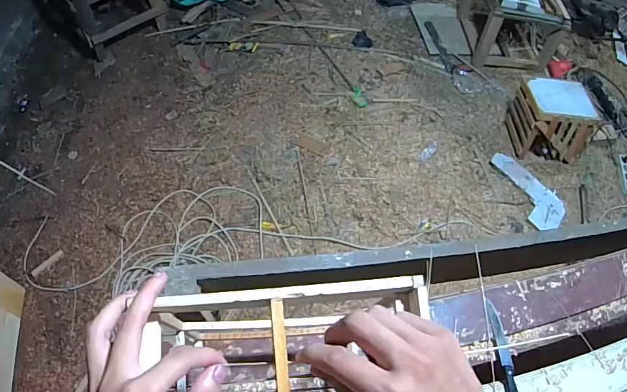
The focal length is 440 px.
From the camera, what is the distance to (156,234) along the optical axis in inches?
52.48

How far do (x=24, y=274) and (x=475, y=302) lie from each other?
53.61 inches

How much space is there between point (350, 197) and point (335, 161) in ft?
0.469

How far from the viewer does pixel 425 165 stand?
1531mm

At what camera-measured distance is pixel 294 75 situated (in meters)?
1.724

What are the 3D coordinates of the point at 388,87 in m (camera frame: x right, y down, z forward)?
(0.311, -0.427, 1.712)

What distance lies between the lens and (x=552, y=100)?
4.189ft

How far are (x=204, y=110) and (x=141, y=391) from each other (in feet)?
4.877

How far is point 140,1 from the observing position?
6.374 ft

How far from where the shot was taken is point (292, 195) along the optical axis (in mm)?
1441

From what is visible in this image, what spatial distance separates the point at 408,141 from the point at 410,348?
1399mm

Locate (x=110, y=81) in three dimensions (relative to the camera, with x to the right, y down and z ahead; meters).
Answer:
(-0.886, -0.528, 1.762)

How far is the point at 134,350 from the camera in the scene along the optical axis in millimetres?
255

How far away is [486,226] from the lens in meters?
1.415

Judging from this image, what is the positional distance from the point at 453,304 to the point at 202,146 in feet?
3.650

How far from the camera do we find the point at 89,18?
1.730 meters

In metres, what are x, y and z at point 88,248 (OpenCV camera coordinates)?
(-0.736, 0.174, 1.305)
